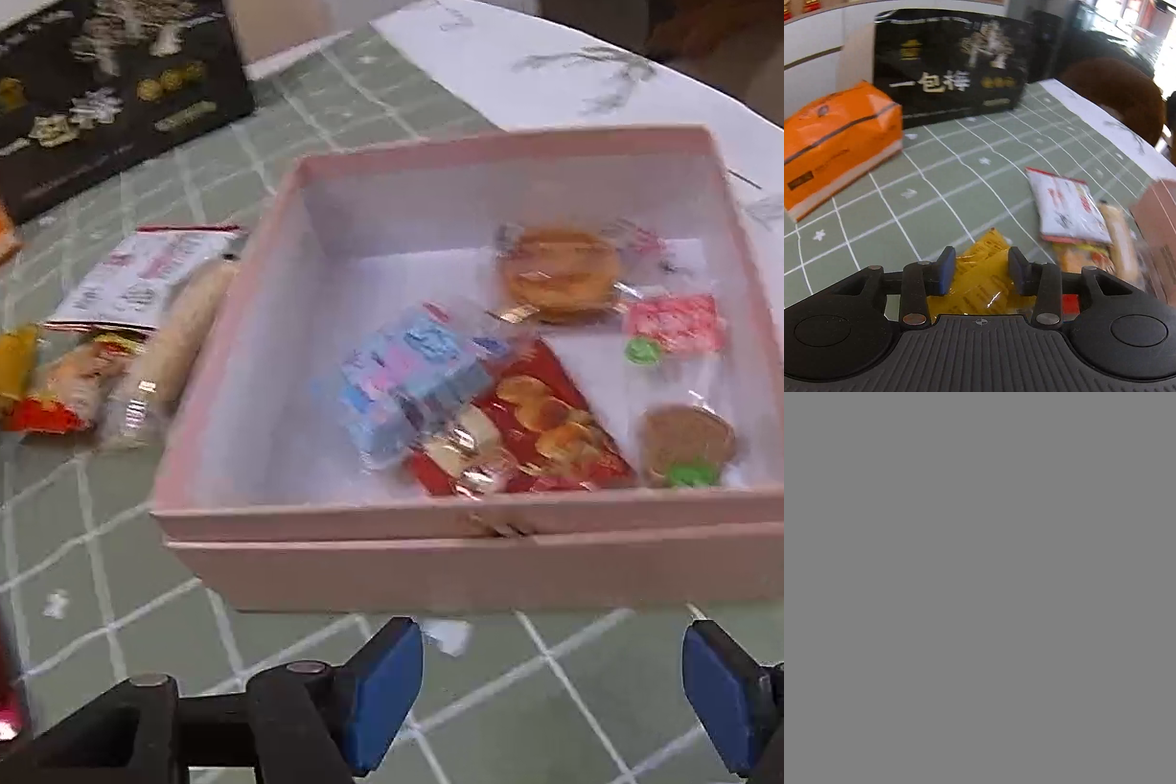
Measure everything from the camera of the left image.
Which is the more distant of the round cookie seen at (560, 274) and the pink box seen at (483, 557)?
The round cookie
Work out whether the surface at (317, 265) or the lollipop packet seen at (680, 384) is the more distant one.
The surface at (317, 265)
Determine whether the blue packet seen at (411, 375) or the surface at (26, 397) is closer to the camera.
The blue packet seen at (411, 375)
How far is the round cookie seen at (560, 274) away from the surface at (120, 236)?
12.4 inches
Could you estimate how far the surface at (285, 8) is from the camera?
31.5 inches
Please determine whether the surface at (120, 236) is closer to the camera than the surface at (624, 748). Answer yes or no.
No
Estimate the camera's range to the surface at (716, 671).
3.7 inches
